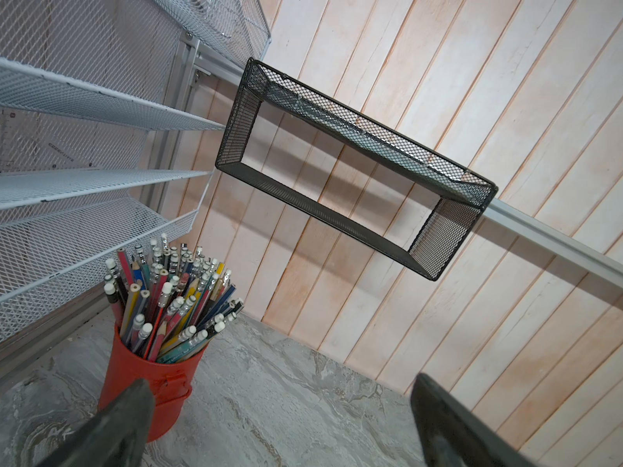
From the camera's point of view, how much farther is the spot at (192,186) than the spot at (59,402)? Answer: ~9.3 in
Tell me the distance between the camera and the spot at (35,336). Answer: ~11.0 in
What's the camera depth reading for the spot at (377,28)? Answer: ~16.7 in
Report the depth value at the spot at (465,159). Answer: ~18.7 in
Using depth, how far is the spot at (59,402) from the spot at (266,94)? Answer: ~15.8 in
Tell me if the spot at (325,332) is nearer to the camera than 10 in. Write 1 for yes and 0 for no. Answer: 0
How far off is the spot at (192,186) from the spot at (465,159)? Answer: ~19.0 in
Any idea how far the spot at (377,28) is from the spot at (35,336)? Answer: ~24.3 in
